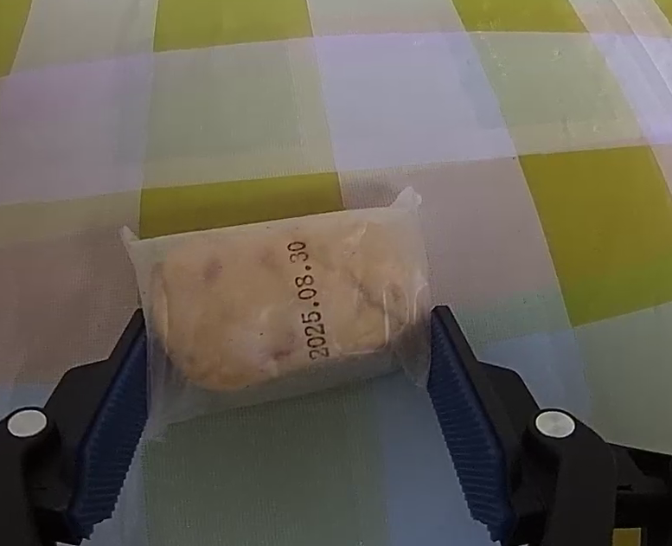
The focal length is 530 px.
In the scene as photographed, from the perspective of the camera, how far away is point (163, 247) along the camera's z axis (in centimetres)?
12.0

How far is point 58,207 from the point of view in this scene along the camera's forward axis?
14.1cm

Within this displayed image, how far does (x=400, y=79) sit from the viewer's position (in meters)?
0.17

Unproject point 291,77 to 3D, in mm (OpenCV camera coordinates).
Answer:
(-14, -63, 164)

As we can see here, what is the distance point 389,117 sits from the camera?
160 mm

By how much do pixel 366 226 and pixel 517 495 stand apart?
0.07 metres

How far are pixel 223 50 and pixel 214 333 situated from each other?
0.10 metres

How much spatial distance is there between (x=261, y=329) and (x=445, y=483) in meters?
0.06

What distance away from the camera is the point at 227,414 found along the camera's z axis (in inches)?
4.87

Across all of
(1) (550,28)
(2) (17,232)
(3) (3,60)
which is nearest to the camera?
(2) (17,232)

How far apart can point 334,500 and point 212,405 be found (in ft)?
0.12

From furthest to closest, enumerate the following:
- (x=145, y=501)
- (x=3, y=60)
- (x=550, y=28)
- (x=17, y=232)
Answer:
(x=550, y=28)
(x=3, y=60)
(x=17, y=232)
(x=145, y=501)

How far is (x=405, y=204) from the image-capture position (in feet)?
0.44

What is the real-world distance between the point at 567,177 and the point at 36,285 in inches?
6.36

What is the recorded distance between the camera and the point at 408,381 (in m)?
0.13

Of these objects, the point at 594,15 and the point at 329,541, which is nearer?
the point at 329,541

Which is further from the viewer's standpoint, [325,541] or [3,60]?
[3,60]

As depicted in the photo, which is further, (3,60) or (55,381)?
(3,60)

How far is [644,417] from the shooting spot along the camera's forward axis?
5.06 inches

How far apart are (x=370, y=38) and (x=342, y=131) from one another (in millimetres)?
43

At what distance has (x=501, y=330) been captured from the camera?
0.447 ft

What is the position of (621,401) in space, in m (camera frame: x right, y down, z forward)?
(0.079, 0.038, 0.130)

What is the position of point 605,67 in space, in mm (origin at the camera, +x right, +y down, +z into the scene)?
(107, -75, 177)
